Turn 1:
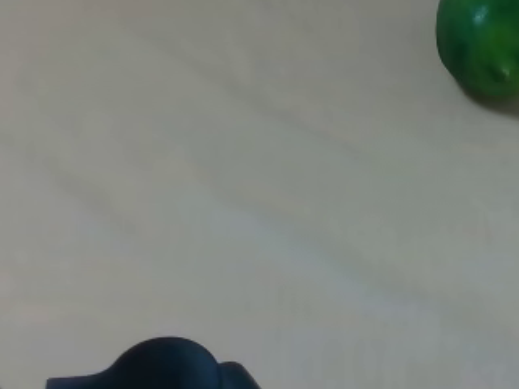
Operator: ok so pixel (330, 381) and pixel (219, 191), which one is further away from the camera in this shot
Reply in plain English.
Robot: In this photo, of pixel (330, 381) and pixel (219, 191), the more distant one is pixel (219, 191).
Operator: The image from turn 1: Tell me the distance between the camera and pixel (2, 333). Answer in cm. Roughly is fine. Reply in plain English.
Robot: Pixel (2, 333) lies at roughly 45 cm from the camera.
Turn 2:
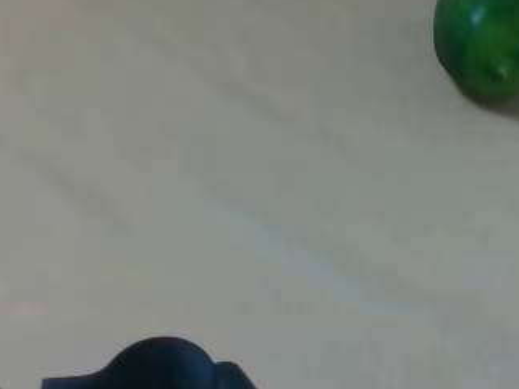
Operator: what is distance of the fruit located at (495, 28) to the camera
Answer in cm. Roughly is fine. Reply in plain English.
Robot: The fruit located at (495, 28) has a depth from the camera of 49 cm.
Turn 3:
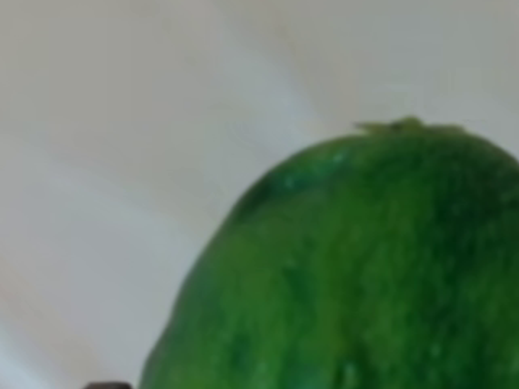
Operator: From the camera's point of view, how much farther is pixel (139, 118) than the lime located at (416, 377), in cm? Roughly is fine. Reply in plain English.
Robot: The camera's distance to pixel (139, 118) is greater than its distance to the lime located at (416, 377) by 16 cm.
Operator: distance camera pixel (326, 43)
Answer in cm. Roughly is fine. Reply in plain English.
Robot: From the viewpoint of this photo, pixel (326, 43) is 23 cm away.
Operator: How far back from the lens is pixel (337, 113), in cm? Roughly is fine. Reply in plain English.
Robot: The distance from the camera to pixel (337, 113) comes out to 23 cm.
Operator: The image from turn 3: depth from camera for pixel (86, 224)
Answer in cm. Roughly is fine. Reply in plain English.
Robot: The distance between the lens and pixel (86, 224) is 25 cm.
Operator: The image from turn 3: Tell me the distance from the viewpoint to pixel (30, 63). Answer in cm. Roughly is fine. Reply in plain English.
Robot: Measured from the camera, pixel (30, 63) is 24 cm away.
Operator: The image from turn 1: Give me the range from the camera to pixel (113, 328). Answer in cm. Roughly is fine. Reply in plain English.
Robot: The distance between the lens and pixel (113, 328) is 45 cm.
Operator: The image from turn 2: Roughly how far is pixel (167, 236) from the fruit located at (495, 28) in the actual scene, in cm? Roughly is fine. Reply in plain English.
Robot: The actual distance between pixel (167, 236) and the fruit located at (495, 28) is close to 19 cm.
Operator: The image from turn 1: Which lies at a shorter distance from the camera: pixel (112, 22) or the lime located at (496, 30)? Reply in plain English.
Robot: Between pixel (112, 22) and the lime located at (496, 30), the one that comes first in depth is the lime located at (496, 30).
